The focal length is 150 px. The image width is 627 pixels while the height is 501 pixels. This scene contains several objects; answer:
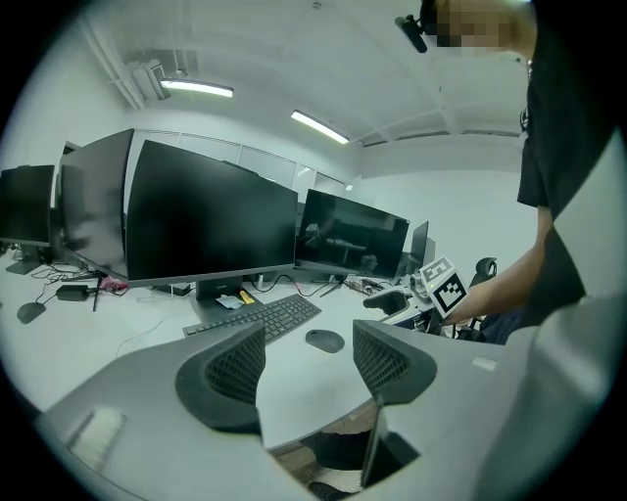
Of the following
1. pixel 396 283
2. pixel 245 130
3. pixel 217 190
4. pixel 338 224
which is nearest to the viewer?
pixel 217 190

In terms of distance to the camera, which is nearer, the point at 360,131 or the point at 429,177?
the point at 429,177

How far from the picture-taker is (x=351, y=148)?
3444 mm

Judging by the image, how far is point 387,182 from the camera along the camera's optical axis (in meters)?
2.987

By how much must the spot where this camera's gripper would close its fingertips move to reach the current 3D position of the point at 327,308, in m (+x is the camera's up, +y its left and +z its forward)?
(-0.183, -0.047, 0.459)

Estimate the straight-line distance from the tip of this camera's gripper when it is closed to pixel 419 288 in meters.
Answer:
0.234

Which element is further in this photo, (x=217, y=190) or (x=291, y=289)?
(x=291, y=289)

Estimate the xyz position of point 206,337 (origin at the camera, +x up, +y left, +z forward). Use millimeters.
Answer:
(-55, 68, 73)

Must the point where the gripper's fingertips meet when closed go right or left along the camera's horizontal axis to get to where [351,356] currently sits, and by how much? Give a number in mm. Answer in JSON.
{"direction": "right", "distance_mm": 90}

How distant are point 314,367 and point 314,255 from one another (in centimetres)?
45.8

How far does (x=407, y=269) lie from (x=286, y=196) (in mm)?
957

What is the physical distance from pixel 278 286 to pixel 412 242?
1.050 metres

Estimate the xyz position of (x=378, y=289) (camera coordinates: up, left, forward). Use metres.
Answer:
(-0.242, -0.398, 0.852)

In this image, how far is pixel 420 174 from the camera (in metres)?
2.391

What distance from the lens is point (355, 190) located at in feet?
11.783

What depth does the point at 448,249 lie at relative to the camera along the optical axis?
6.481 ft

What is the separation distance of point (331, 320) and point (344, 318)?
5.7cm

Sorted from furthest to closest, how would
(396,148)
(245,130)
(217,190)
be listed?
(396,148) → (245,130) → (217,190)

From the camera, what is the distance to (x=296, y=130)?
2680mm

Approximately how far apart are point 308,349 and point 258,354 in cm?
30.0

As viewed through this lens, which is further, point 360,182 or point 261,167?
point 360,182

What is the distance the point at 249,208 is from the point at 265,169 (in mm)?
2761

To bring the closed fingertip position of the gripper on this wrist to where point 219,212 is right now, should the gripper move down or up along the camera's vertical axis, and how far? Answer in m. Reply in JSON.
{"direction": "up", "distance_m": 0.153}

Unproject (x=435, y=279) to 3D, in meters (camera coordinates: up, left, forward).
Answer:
(-0.050, -0.204, 0.205)

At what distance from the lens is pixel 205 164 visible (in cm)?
29.6

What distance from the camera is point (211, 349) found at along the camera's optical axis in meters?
0.063

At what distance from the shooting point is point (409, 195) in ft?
8.447
